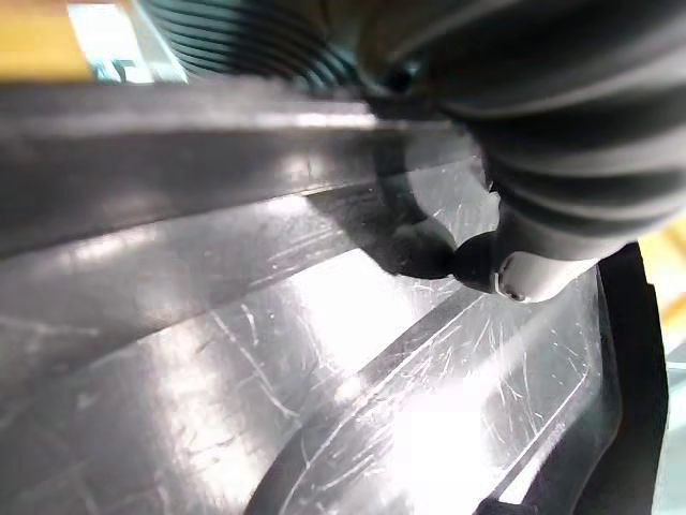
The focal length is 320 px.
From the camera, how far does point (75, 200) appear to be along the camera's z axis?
2.39 inches

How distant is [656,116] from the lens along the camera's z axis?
4.6 cm

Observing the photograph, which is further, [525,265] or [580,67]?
[525,265]

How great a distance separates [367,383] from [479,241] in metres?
0.053

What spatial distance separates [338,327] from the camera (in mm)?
93

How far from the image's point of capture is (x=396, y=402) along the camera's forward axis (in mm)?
99

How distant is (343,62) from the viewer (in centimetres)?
10.6

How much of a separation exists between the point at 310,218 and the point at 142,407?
5.9 cm

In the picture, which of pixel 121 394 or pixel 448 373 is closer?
pixel 121 394

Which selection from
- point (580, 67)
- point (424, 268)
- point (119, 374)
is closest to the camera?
point (580, 67)

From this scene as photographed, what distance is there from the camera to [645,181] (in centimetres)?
5.4

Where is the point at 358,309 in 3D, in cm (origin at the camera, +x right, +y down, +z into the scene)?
(0.2, 1.2, 9.5)

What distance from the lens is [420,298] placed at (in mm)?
96

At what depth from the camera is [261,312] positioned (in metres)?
0.084

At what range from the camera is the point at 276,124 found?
69 millimetres

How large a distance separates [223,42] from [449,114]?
135mm

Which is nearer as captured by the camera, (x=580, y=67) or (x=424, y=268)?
(x=580, y=67)

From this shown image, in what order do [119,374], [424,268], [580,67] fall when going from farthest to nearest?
[424,268]
[119,374]
[580,67]

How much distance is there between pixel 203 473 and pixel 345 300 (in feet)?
0.174

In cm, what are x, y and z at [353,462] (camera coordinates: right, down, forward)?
(0.1, 5.4, 9.1)

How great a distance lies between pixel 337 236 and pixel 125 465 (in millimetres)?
70

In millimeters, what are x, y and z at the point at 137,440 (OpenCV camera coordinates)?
(-45, 36, 69)
